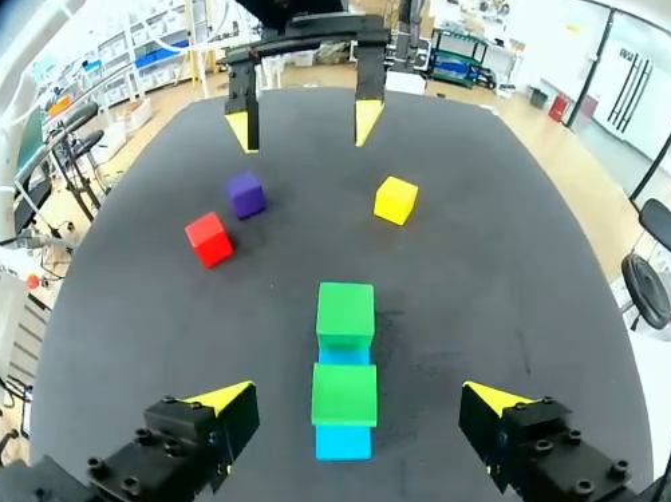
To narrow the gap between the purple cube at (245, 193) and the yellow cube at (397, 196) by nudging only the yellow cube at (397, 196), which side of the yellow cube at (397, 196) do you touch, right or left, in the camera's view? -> Right.
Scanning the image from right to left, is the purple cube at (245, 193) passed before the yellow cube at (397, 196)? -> No.
